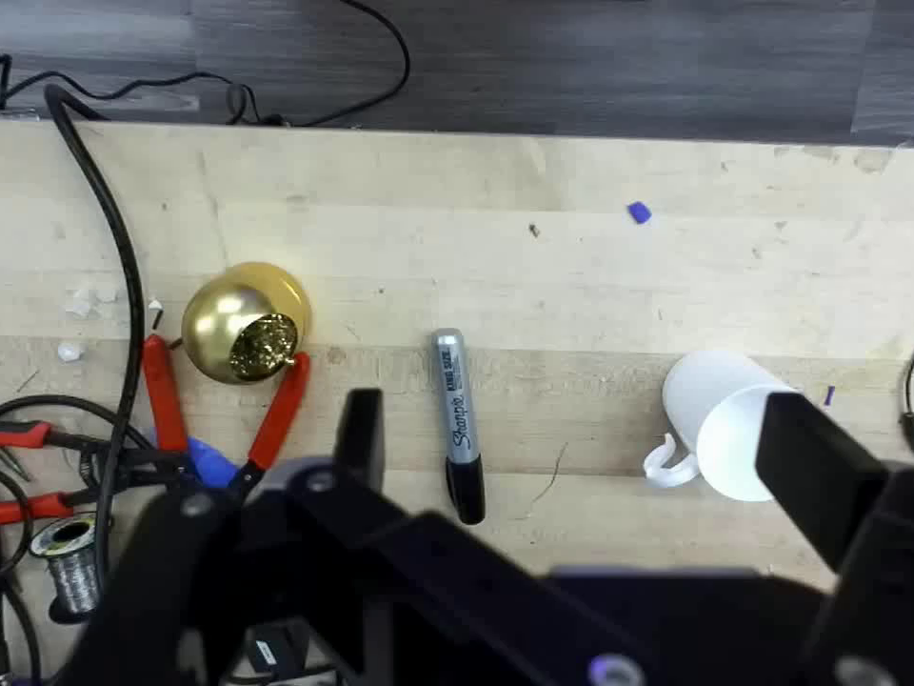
Q: Making a two-panel strip of the solder spool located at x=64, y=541 and the white cup arranged as they are in the photo, which panel goes on the left, the solder spool or the white cup?
A: The solder spool
Q: Splitting the image with a vertical line between the solder spool and the white cup, is the solder spool in the right or left part?
A: Left
Q: If the image is read out row by row starting from the top, is the white cup reached before the solder spool?
A: Yes
